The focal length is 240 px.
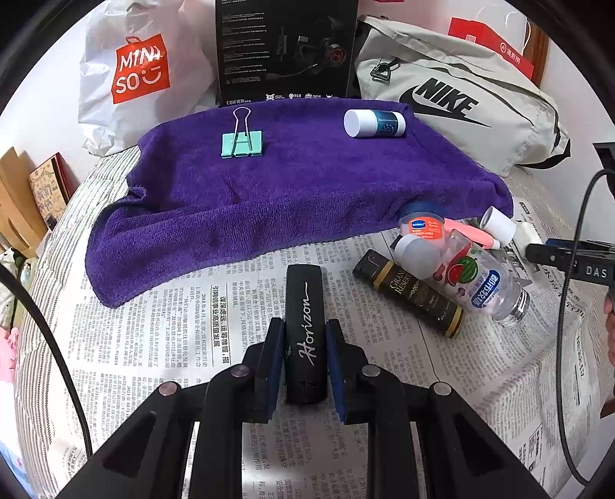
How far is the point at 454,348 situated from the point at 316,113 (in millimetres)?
298

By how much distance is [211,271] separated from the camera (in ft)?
0.47

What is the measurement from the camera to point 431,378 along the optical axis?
4.31 inches

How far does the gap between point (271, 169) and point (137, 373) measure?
0.19 m

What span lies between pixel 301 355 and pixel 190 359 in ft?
0.21

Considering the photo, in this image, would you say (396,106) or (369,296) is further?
(396,106)

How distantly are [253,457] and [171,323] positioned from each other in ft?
0.29

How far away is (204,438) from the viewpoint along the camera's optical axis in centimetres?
4.5

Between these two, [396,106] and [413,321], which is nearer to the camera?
[413,321]

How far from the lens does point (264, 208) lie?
12.8 cm

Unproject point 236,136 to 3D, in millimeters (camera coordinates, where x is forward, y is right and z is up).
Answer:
(206, -68, 131)

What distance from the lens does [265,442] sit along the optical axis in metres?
0.09

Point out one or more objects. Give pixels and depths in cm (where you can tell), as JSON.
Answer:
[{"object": "green binder clip", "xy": [242, 143], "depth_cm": 20.9}, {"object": "white-and-blue tube", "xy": [375, 123], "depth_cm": 23.1}, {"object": "black product box", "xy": [286, 50]}, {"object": "dark bar", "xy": [411, 296], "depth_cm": 12.9}, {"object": "white Miniso bag", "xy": [142, 69]}, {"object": "clear bottle", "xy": [473, 280]}]

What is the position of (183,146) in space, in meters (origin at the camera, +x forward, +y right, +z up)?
(0.218, -0.138, 0.138)

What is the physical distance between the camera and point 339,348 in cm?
9.1

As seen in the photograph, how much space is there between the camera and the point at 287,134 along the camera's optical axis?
0.804 feet

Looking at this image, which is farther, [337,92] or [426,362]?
[337,92]

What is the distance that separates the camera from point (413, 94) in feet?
0.85
